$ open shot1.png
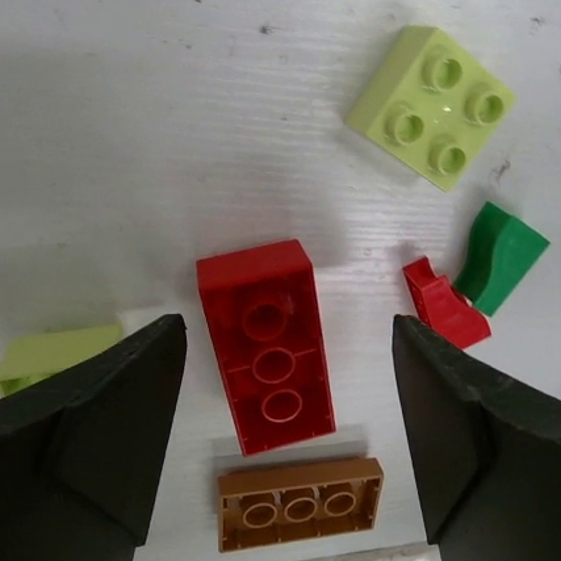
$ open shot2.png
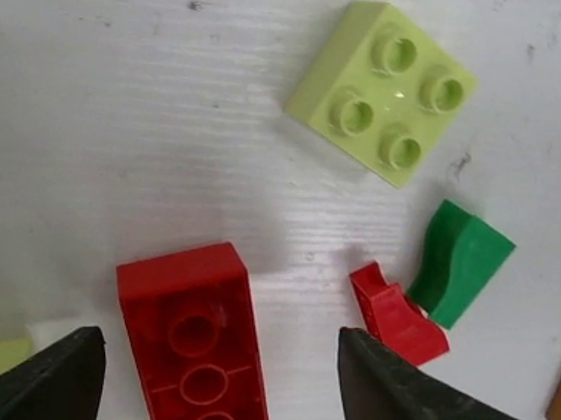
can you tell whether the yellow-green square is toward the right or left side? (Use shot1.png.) right
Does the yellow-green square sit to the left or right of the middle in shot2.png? right
